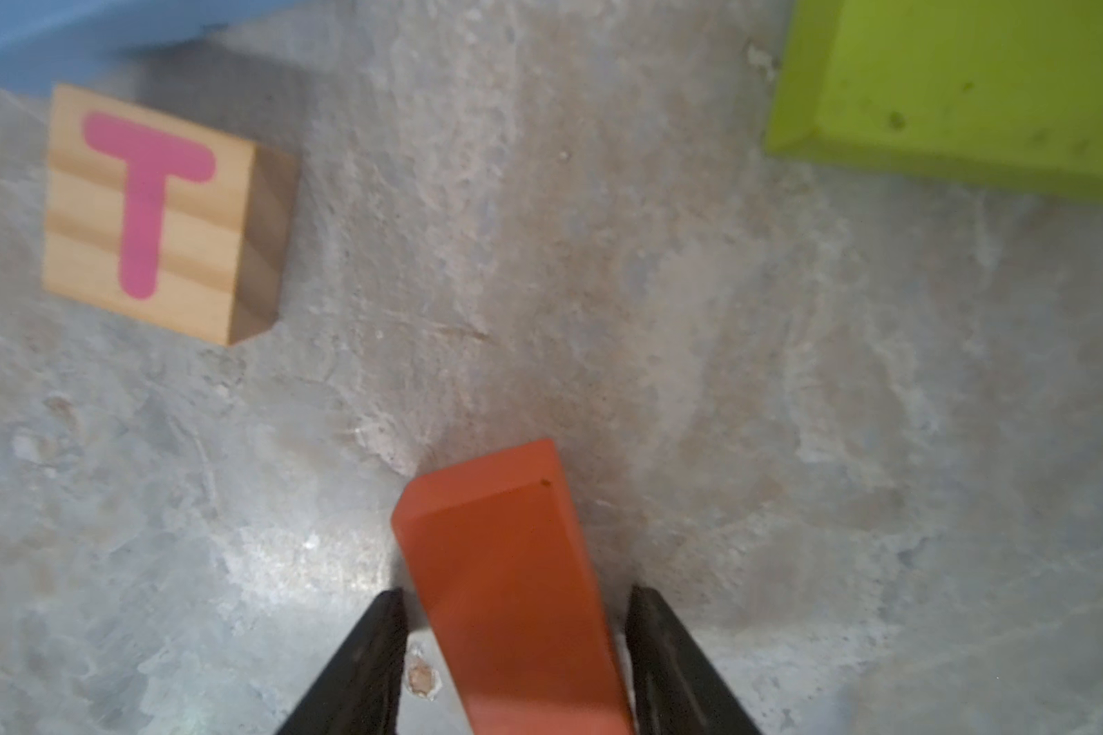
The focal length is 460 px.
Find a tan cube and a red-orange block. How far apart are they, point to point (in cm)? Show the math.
Tan cube: at (171, 197), depth: about 7.0 cm
Red-orange block: at (484, 520), depth: about 7.8 cm
Gap in the image plane: about 6.7 cm
Depth gap = 7.8 - 7.0 = 0.8 cm
Straight-line distance = sqrt(gap in the image plane^2 + depth gap^2) = sqrt(6.7^2 + 0.8^2) = 6.7 cm
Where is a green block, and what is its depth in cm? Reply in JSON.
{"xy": [995, 39], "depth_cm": 5.9}
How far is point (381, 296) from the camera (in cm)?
8.5
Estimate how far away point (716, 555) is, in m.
0.094
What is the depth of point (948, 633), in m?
0.095
